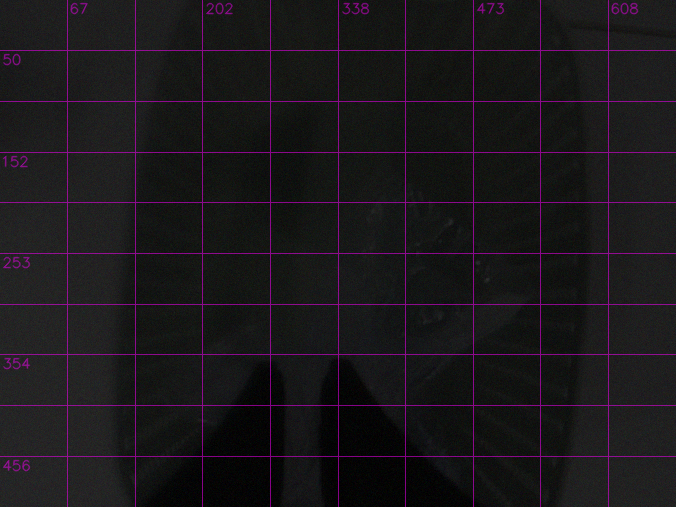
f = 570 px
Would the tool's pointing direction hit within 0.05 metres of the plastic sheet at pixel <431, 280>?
no
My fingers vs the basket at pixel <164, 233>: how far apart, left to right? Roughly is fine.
Around 0.05 metres to the left.
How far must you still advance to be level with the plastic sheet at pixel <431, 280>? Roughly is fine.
0.14 metres forward.
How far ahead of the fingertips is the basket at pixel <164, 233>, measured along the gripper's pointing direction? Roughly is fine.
About 0.12 metres along the axis.
